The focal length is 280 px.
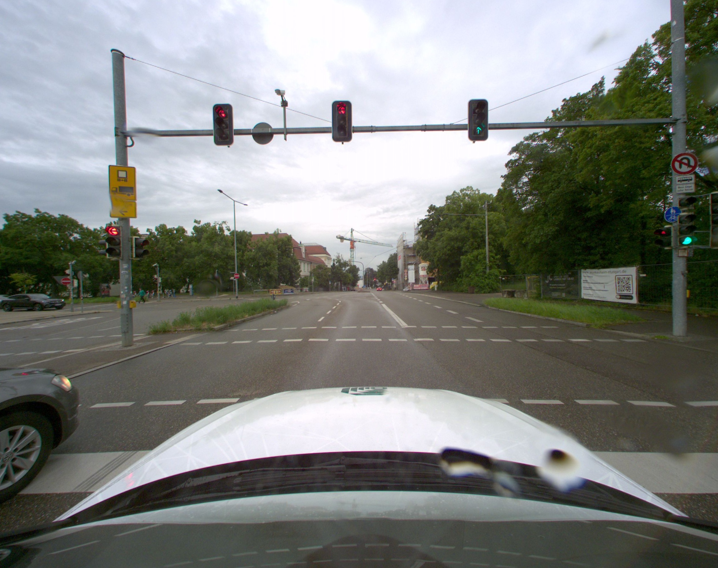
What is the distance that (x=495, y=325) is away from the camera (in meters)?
10.0

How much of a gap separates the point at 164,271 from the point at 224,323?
46561 mm

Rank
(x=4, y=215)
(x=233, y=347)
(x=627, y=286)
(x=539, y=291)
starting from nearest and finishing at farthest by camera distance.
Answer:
(x=233, y=347) → (x=627, y=286) → (x=539, y=291) → (x=4, y=215)

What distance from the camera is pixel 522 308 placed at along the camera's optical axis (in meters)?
13.8

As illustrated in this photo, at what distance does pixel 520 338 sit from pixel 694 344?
379 cm

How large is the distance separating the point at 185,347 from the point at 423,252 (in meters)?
42.8

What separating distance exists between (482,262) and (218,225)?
44.9 meters

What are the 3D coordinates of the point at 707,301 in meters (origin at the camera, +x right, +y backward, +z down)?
(13.46, -10.77, 0.67)

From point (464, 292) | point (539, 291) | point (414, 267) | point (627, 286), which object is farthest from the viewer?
point (414, 267)

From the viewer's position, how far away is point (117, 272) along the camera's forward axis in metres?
51.0

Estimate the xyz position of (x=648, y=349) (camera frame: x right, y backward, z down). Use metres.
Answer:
(6.49, -6.29, 1.45)

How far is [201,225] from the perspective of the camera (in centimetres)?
5874

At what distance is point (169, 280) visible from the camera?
4798cm

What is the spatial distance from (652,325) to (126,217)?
15855 millimetres

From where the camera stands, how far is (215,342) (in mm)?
7714

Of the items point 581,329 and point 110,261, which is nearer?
point 581,329

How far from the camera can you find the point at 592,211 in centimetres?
1352

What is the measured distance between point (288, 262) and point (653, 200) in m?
54.1

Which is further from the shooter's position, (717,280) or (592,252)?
(592,252)

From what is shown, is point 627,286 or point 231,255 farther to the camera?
point 231,255

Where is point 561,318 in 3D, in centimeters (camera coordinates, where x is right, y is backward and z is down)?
(785, -1083, 133)

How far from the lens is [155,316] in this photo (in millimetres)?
16637

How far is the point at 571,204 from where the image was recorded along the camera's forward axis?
567 inches
